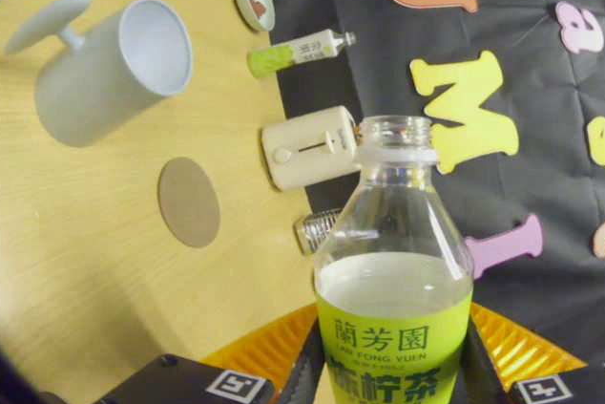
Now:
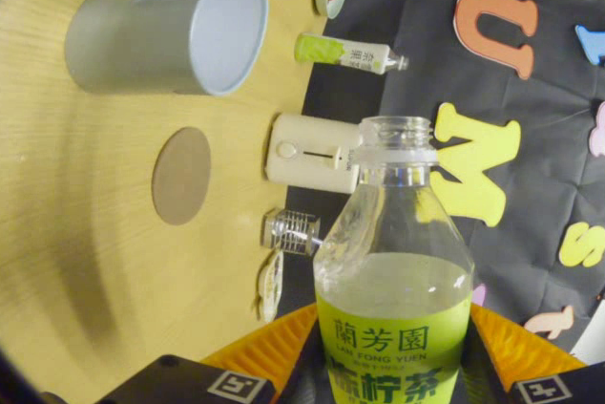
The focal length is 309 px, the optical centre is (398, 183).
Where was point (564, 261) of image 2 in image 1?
[600, 161]
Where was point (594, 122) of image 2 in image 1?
[558, 25]
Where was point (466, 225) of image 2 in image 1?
[489, 164]
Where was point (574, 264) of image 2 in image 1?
out of view
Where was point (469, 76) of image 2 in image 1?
[424, 29]
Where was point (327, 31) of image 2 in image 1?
[274, 44]
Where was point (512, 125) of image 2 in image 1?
[485, 55]
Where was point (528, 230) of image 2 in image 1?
[550, 144]
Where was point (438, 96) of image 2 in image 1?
[404, 57]
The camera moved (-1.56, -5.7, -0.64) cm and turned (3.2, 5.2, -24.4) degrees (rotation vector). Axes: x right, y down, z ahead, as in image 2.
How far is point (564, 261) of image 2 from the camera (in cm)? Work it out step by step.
Same point in image 1: (600, 161)
Lens distortion: too large to triangulate
Depth by eye ~ 101.8 cm
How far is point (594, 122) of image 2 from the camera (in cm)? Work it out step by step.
Same point in image 1: (558, 25)
Lens distortion: too large to triangulate
Depth by eye ~ 93.3 cm
